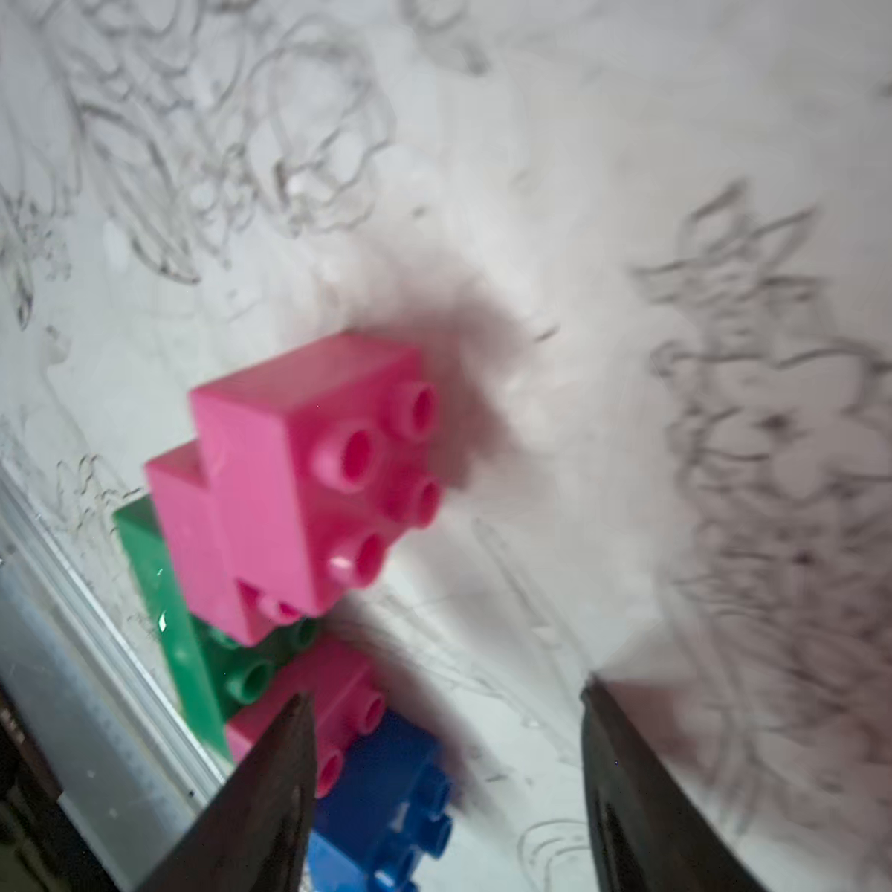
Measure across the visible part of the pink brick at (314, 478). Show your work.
Physical span ≈ 3.3 cm
Edges: (216, 509), (425, 445)
Span in pixels = sqrt((425 - 216)^2 + (509 - 445)^2) = 219 px
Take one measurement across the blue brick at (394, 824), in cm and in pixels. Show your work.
Physical span ≈ 3.0 cm
Edges: (334, 788), (441, 853)
Span in pixels = sqrt((441 - 334)^2 + (853 - 788)^2) = 125 px
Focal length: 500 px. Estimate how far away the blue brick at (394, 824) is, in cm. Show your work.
Distance from the camera = focal length * physical span / span in pixels = 500 * 3.0 / 125 = 12.0 cm
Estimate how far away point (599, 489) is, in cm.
7.8
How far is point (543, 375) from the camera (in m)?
0.076
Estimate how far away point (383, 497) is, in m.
0.080
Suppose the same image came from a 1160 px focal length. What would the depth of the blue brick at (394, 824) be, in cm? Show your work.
Distance from the camera = focal length * physical span / span in pixels = 1160 * 3.0 / 125 = 27.8 cm
